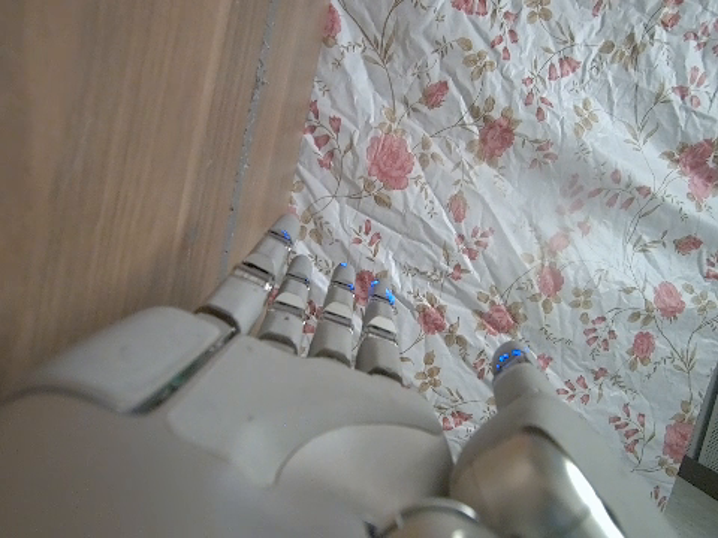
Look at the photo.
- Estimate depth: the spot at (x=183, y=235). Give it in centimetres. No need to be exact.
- Around 19 centimetres.
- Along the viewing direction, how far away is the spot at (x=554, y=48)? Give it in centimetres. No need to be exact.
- 53 centimetres, roughly.
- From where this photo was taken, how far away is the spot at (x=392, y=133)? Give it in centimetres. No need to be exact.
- The depth is 54 centimetres.
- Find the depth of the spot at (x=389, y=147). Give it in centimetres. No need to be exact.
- I'd estimate 54 centimetres.
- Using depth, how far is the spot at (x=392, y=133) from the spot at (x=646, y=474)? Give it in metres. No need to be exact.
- roughly 0.76 metres
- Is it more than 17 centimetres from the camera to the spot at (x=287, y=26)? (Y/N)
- Y
